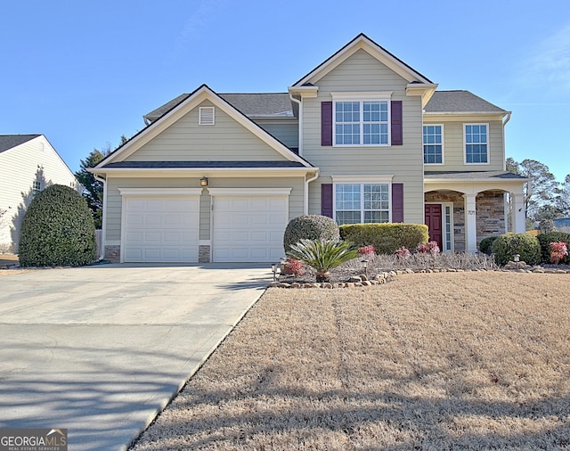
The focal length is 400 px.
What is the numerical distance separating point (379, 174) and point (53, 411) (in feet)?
41.6

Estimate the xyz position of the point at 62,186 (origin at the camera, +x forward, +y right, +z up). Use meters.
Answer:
(12.68, -7.00, 1.22)

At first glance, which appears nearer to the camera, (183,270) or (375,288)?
(375,288)

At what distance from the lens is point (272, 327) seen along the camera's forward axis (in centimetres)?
469

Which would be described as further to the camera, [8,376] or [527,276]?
[527,276]

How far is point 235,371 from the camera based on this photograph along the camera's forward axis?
345cm

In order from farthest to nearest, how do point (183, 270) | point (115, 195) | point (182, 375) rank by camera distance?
1. point (115, 195)
2. point (183, 270)
3. point (182, 375)

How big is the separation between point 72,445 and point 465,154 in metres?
16.7

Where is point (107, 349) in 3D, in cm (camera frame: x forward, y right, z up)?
(403, -178, -124)

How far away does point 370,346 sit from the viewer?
4.06 m

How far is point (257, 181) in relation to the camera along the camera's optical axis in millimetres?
13398

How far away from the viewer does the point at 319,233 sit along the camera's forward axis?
34.9ft

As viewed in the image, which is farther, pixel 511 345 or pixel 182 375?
pixel 511 345

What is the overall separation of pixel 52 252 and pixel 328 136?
9579mm

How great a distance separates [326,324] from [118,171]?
10924 millimetres

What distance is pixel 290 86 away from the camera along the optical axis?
1400 centimetres

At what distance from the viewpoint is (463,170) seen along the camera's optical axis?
52.5 feet

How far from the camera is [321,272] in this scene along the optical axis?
26.3ft

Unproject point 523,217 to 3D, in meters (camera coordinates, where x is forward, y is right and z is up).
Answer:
(14.75, 8.73, 0.31)

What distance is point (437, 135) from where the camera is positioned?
16.3 metres

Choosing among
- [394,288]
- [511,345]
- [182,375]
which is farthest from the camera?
[394,288]

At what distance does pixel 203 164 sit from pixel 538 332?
36.4 ft

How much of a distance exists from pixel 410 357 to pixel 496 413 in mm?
1026
